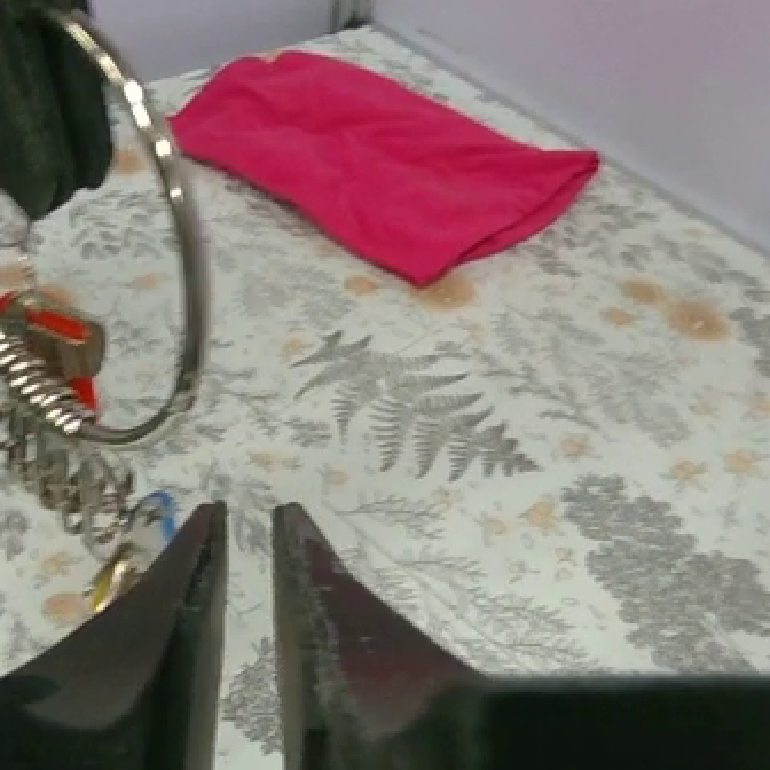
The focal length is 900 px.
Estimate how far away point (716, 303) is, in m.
0.612
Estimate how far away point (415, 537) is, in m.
0.466
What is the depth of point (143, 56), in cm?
86.7
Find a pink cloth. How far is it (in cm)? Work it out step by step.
Pixel: (397, 175)
Endpoints: (188, 103), (537, 231)
Size in the image = sqrt((537 - 188)^2 + (231 - 103)^2) = 372 px
Physical size: about 29.8 cm
Depth = focal length * physical size / size in the image = 900 * 29.8 / 372 = 72.1 cm
